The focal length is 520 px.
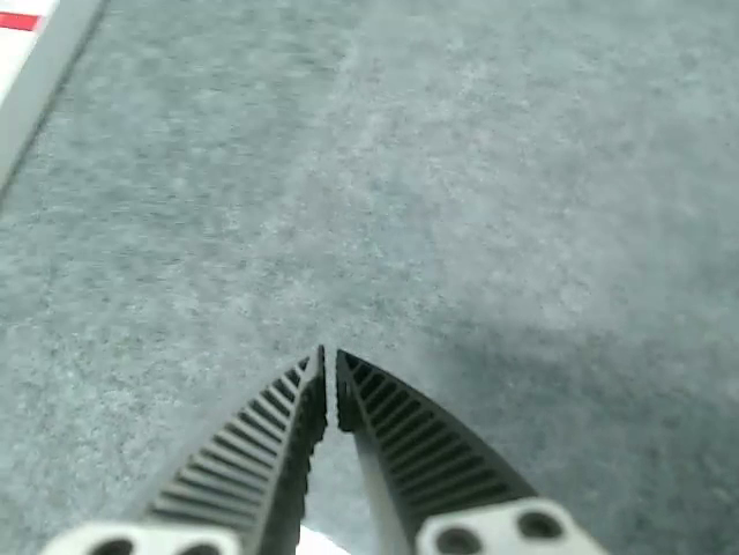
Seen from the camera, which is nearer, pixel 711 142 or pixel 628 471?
pixel 628 471

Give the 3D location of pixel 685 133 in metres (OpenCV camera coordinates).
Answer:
(0.115, -0.053, 0.190)

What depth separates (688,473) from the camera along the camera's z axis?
0.516 ft

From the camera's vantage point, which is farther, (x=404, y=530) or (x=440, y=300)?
(x=440, y=300)

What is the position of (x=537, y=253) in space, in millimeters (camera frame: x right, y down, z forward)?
(61, -9, 187)

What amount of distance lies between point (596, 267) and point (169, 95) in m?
0.200

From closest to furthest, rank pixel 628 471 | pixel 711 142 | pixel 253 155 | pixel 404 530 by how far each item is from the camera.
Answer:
pixel 404 530, pixel 628 471, pixel 711 142, pixel 253 155

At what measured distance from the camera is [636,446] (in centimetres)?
16.2

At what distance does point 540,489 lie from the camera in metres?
0.164

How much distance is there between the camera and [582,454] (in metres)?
0.164

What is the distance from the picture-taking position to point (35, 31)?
24.2cm

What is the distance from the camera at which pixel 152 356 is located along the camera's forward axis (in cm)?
20.5

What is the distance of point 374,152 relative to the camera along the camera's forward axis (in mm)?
213

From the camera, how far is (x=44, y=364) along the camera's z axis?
0.213 meters

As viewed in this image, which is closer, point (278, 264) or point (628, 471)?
point (628, 471)

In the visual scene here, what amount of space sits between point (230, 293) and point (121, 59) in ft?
0.462

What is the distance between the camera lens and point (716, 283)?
172mm

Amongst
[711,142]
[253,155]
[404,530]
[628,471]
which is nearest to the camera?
[404,530]

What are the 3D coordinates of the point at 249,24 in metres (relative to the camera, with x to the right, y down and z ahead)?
(-0.055, -0.120, 0.248)

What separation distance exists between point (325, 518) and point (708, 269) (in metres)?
0.152

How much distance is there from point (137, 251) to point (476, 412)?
0.499ft

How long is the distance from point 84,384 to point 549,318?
0.178m

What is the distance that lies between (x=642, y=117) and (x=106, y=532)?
20.8 cm
